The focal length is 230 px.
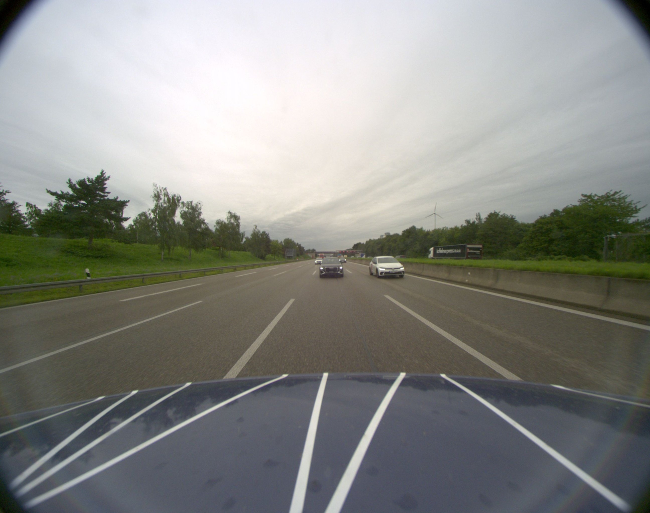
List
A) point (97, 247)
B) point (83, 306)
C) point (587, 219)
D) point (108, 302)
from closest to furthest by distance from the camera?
point (83, 306) → point (108, 302) → point (97, 247) → point (587, 219)

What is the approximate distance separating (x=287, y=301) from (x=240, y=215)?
59.5m

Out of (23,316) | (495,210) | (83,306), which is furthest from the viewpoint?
(495,210)

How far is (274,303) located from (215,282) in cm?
1119

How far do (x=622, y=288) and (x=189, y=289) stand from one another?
17.0 meters

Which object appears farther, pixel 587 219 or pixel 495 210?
pixel 495 210

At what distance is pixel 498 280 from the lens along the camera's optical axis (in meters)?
8.86

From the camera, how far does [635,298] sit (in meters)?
4.94

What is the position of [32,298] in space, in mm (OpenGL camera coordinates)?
(-15362, -2046, -11951)

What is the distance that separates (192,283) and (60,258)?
17.3m

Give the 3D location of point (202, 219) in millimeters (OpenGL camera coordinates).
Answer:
(-22249, 7048, -40936)

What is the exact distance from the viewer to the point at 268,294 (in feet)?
34.5

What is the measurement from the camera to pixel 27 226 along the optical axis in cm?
5434

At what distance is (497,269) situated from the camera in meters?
9.39

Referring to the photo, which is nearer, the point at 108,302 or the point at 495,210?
the point at 108,302

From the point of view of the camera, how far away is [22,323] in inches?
265

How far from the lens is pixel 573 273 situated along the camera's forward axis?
6423 mm

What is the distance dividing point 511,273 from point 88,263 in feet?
114

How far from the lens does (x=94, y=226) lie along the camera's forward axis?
89.7 feet

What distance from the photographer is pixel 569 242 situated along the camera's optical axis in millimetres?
36293

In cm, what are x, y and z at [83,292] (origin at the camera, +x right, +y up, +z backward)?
(-1278, -175, -1201)

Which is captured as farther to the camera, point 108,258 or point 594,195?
point 594,195

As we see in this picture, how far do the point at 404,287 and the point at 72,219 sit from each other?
114 ft
